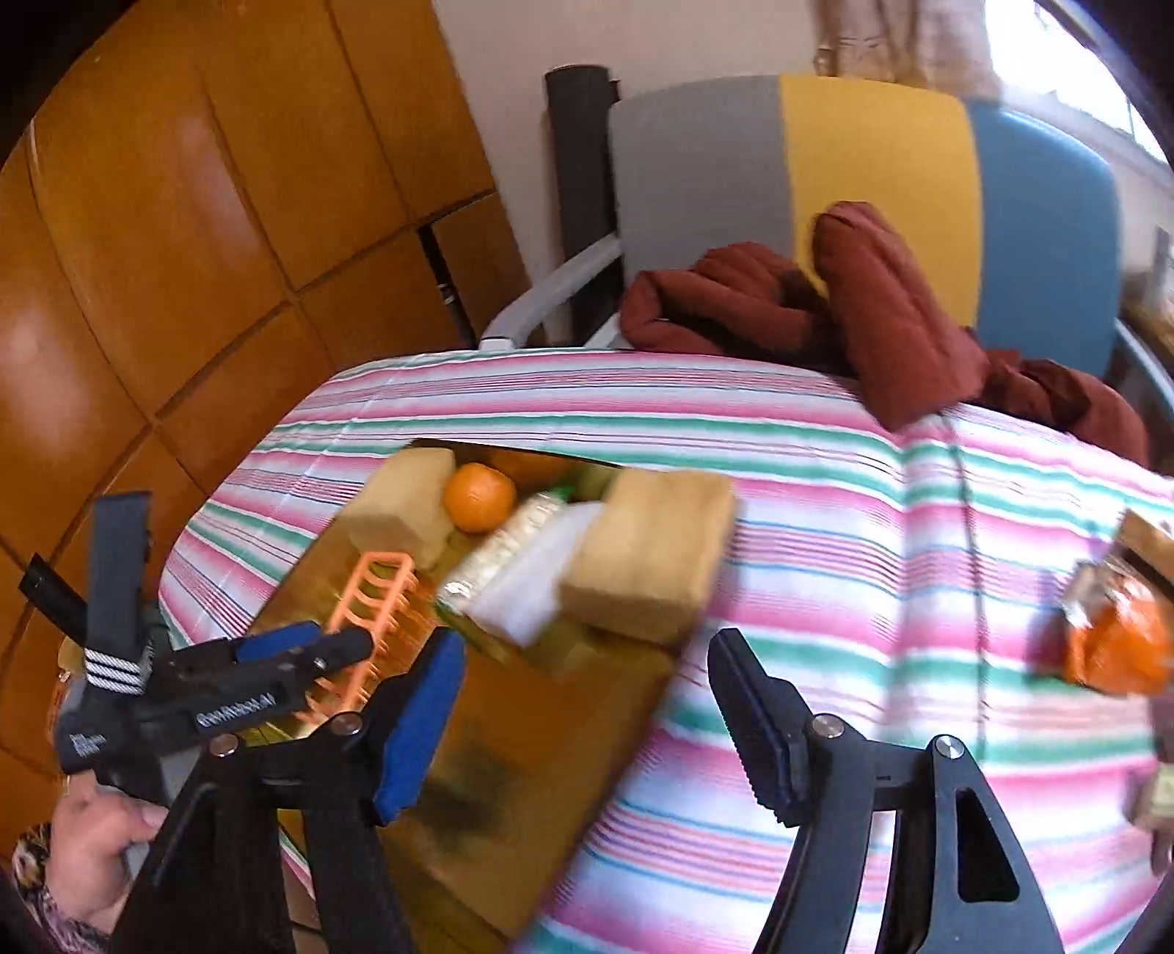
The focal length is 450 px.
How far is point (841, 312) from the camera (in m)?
0.311
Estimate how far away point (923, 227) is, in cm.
50.4
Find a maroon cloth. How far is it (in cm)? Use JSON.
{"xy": [882, 329], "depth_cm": 28.4}
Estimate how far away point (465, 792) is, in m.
0.204
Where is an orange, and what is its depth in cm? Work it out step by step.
Pixel: (478, 494)
Endpoints: (463, 530), (493, 469)
Apparent size = sqrt((493 - 463)**2 + (530 - 469)**2) = 68 px
Actual size ~ 4.7 cm
Depth = focal length * actual size / apparent size = 450 * 4.7 / 68 = 31.1 cm
